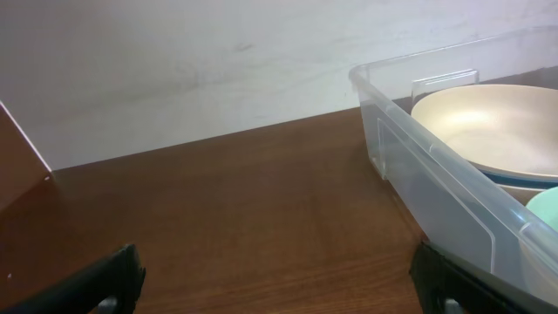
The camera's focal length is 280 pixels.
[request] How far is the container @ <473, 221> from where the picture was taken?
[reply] 18.5 centimeters
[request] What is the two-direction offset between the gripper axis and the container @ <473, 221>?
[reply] 12.9 centimeters to the right; 4.7 centimeters down
